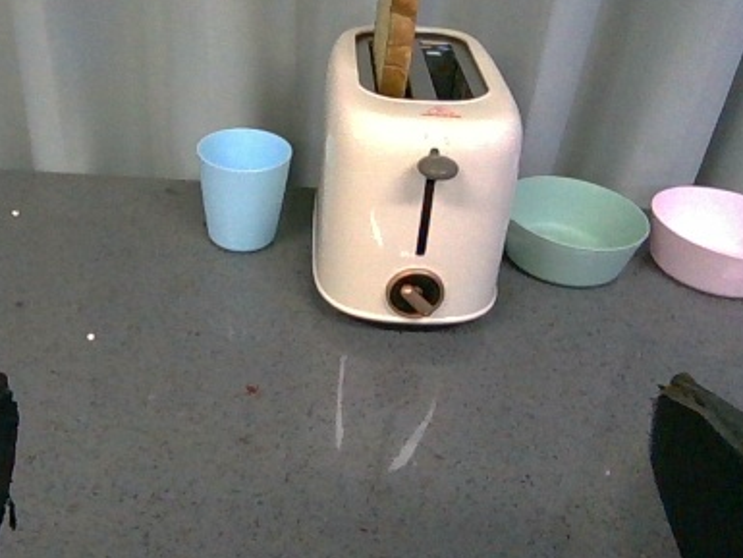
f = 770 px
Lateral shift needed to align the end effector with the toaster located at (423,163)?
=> right: 0.09 metres
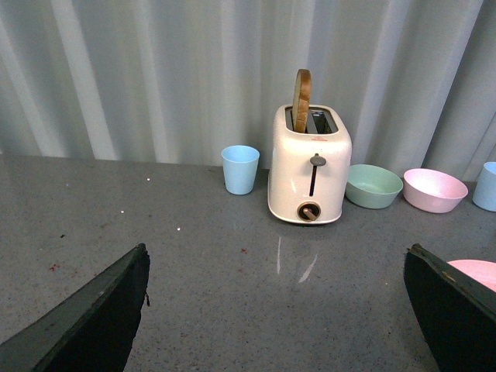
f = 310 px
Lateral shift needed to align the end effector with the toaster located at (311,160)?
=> right: 0.09 metres
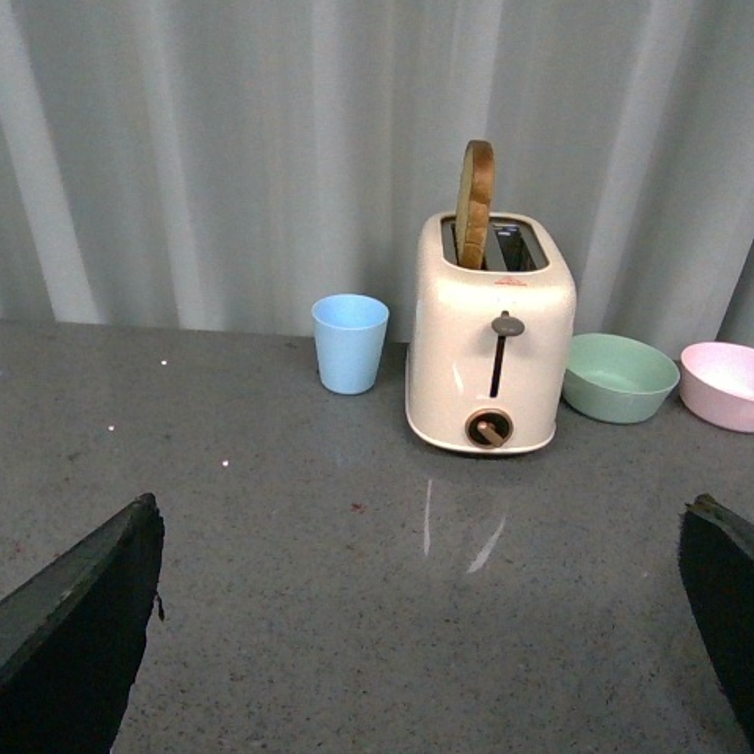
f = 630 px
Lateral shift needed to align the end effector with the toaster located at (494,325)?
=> right: 0.09 metres
